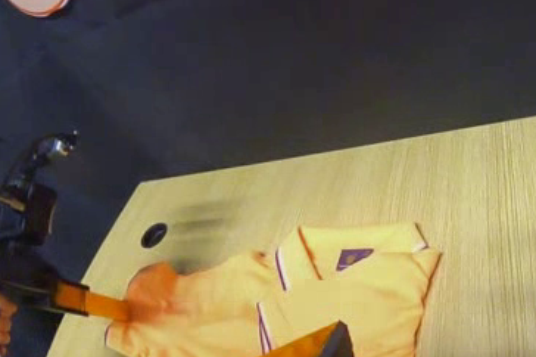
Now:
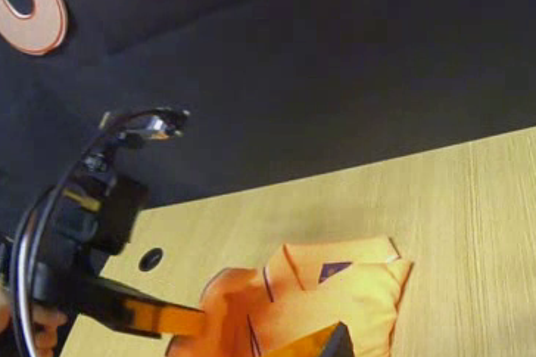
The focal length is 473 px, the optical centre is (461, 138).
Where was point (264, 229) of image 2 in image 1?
[277, 208]
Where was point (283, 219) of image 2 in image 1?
[298, 197]
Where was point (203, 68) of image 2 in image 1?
[219, 33]
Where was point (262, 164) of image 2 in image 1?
[278, 137]
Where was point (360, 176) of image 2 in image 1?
[382, 154]
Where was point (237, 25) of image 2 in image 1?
out of view
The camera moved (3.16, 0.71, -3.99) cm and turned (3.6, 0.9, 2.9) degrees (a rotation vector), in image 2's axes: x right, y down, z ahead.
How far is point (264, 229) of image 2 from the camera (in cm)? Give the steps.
Same point in image 1: (277, 208)
Lens distortion: too large to triangulate
Depth ≈ 60.6 cm
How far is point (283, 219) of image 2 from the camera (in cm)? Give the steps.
Same point in image 1: (298, 197)
Lens distortion: too large to triangulate
Depth ≈ 61.4 cm
